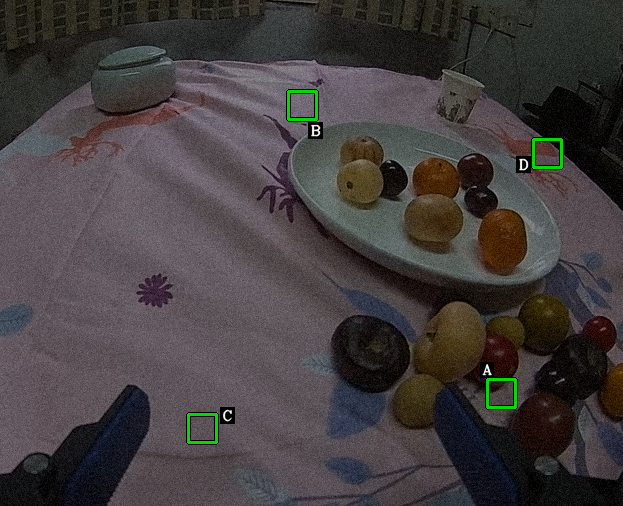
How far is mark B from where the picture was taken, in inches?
20.4

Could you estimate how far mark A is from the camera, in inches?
7.5

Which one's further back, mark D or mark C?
mark D

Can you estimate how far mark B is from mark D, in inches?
15.7

